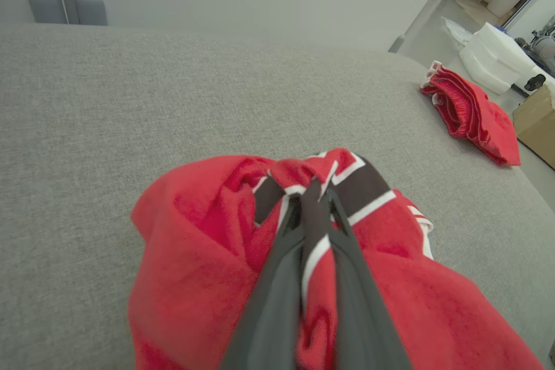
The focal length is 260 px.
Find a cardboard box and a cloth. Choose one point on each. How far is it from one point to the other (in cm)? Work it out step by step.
Cardboard box: pixel (545, 131), depth ≈ 137.6 cm
Cloth: pixel (476, 119), depth ≈ 35.0 cm
Offset across the image ≈ 107.9 cm
Depth offset = 137.6 - 35.0 = 102.6 cm
Straight-line distance = √(offset across the image² + depth offset²) = √(107.9² + 102.6²) = 148.9 cm
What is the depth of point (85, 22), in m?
0.45
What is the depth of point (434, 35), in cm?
215.5
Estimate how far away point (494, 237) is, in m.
0.29
